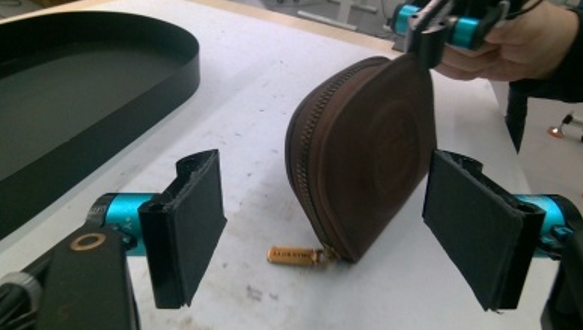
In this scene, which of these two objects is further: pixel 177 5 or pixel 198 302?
pixel 177 5

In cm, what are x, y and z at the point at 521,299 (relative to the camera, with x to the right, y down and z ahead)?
(12.5, 7.3, 17.4)

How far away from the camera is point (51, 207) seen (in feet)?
0.575

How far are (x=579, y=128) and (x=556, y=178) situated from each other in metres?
0.670

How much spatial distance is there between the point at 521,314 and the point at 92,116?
11.73 inches

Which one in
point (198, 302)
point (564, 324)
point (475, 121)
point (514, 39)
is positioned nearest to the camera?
point (564, 324)

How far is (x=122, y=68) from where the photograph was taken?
0.298 metres

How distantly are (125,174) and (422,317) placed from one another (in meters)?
0.185

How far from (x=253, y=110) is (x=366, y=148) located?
0.148 metres

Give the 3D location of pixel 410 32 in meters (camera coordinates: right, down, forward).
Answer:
(0.062, -0.069, 0.169)

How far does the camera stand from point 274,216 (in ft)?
0.632

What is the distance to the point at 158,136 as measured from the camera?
0.235m

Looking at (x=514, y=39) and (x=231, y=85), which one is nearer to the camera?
(x=514, y=39)

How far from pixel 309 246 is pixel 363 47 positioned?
0.344 metres

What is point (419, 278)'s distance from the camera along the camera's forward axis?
17.4cm

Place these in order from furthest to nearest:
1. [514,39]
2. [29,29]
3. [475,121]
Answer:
[475,121] > [29,29] > [514,39]

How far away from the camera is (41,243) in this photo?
15.8 cm

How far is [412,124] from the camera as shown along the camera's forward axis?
6.87 inches

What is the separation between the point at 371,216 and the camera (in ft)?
0.551

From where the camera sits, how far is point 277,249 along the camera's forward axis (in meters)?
0.171

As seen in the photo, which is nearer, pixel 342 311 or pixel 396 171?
pixel 342 311

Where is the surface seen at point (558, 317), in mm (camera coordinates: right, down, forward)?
(57, 33, 68)

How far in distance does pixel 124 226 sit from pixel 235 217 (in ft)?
0.366
